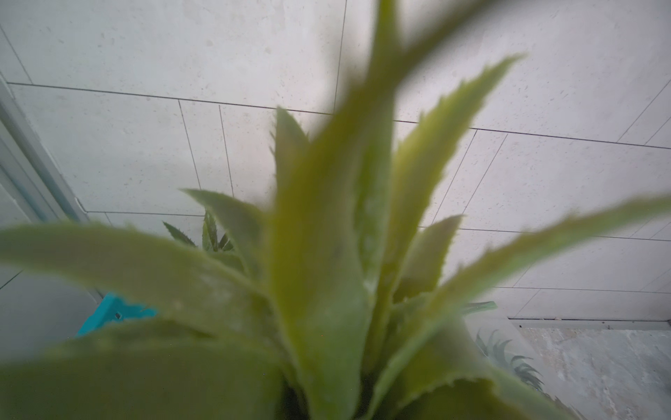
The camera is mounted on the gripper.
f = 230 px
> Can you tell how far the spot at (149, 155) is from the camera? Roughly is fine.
26cm
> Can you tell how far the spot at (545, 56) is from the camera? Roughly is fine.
21cm
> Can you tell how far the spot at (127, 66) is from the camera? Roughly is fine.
21cm
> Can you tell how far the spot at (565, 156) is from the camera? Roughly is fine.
27cm
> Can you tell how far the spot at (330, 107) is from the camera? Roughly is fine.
24cm
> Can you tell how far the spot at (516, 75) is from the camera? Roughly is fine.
22cm
